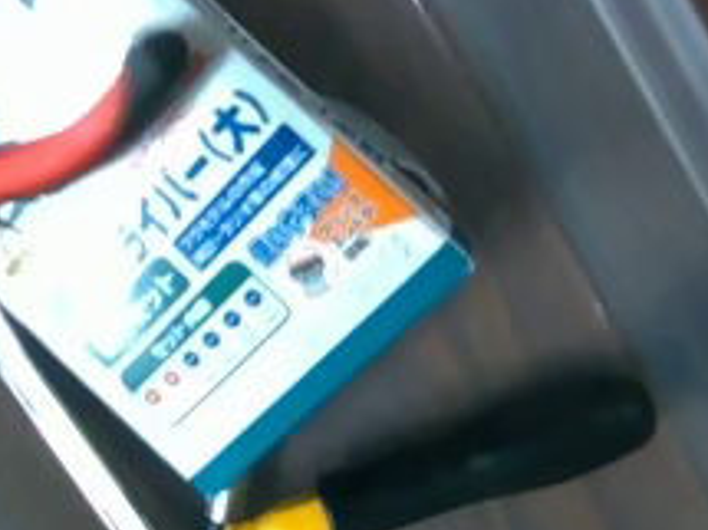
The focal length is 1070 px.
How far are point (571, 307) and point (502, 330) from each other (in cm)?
1.6

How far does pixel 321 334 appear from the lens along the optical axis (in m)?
0.222

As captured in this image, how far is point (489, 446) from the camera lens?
0.261 meters

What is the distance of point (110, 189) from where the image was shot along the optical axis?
216mm

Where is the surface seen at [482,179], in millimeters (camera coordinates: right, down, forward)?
(27, -19, 264)

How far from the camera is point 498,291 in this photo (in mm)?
269

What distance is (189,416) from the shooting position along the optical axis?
0.228 m

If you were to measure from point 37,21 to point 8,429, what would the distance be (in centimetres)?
10.7

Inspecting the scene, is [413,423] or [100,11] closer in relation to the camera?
[100,11]

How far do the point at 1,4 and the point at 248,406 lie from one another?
0.096m

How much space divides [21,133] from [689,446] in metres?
0.176

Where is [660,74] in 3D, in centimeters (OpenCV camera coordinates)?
(4.1, -2.6, 16.8)

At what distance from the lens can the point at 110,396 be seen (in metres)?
0.228

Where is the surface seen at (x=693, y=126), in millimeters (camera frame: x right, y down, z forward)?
(46, -19, 170)

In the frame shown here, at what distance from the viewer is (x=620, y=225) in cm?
26.6

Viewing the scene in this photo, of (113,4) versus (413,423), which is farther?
(413,423)

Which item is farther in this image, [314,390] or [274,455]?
[274,455]

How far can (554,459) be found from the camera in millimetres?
260

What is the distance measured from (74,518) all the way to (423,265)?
0.117 m

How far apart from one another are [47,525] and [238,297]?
0.094m

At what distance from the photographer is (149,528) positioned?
265 millimetres
